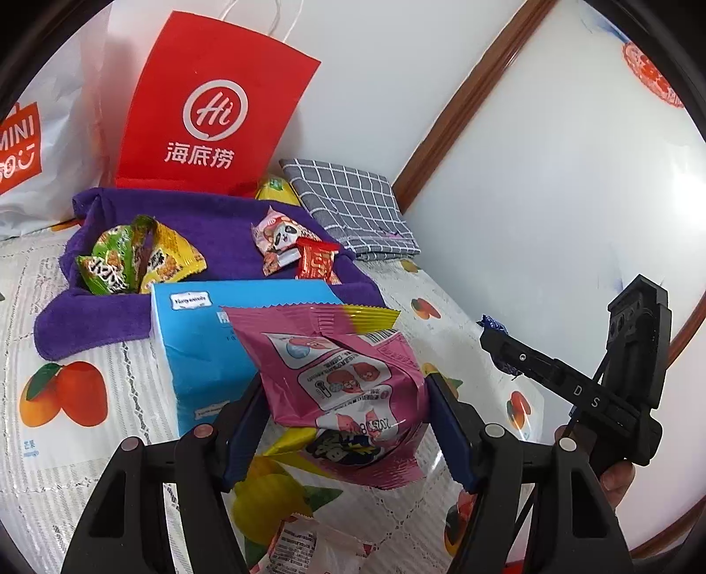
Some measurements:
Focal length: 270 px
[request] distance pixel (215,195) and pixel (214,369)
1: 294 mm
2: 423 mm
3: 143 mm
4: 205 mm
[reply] 1
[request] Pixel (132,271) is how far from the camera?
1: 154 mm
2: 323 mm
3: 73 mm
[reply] 1
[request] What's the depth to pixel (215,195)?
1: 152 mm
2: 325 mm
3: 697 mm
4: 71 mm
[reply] 2
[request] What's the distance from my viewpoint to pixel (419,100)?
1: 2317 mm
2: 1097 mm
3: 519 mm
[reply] 3
